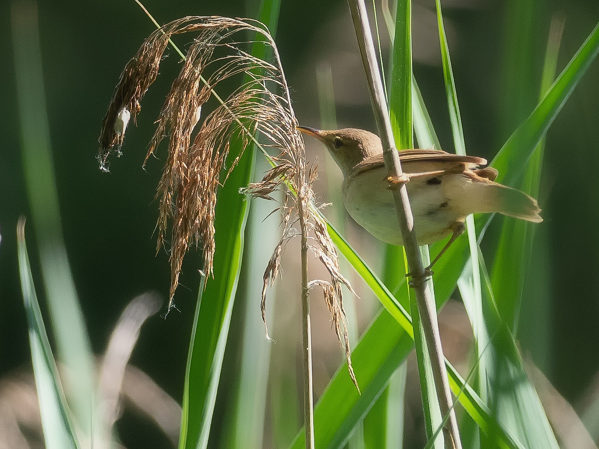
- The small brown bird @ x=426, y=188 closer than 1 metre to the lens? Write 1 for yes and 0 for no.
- 1
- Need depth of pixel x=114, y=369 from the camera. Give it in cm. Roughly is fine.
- Roughly 56 centimetres.
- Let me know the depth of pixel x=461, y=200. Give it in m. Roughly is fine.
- Around 0.46 metres.
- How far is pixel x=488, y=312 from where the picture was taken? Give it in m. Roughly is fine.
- Pixel x=488, y=312 sits about 0.43 metres away.
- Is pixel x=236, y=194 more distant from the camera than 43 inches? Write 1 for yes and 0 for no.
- 0
